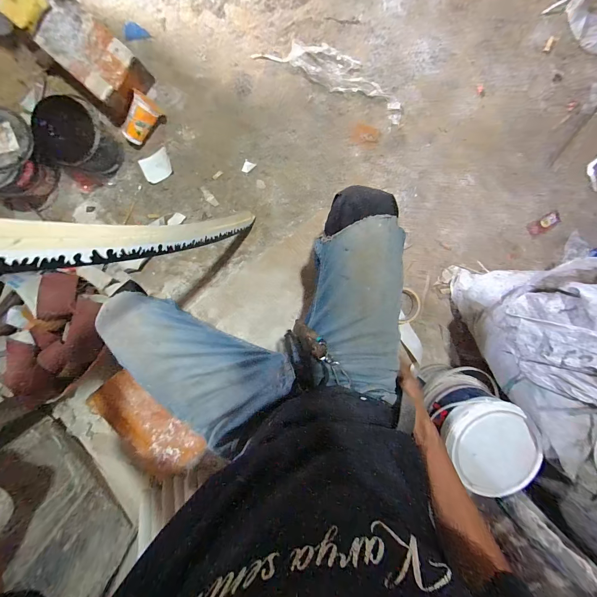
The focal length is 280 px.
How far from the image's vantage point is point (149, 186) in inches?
27.86

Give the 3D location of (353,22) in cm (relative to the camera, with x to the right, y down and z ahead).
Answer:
(13.0, -65.1, 67.2)

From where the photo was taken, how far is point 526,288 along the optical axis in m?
0.602

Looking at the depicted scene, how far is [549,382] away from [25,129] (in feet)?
3.580

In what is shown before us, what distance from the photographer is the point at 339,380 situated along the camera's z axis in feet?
1.548

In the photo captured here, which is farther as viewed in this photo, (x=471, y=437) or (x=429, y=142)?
(x=429, y=142)

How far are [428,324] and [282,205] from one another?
0.505 meters

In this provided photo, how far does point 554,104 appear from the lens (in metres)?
0.703

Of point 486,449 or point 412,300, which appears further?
point 412,300

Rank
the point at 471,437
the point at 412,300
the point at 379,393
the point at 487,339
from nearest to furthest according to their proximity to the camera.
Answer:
the point at 379,393 < the point at 471,437 < the point at 487,339 < the point at 412,300

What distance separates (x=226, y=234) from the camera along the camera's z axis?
577mm

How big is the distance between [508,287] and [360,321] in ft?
1.347

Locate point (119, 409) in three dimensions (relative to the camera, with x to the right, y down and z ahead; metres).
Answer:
(-0.423, 0.263, 0.675)

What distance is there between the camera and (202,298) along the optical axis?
74.3 cm

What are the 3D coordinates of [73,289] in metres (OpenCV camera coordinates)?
(-0.470, -0.019, 0.594)

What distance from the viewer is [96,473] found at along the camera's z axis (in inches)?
29.89

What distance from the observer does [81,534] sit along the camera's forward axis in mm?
650

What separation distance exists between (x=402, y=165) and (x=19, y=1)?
0.837 metres

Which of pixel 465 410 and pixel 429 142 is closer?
pixel 465 410

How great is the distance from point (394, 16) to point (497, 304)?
0.712 meters

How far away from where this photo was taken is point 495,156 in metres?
0.719

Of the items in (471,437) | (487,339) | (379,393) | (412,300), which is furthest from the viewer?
(412,300)

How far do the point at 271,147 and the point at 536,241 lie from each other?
0.742 m
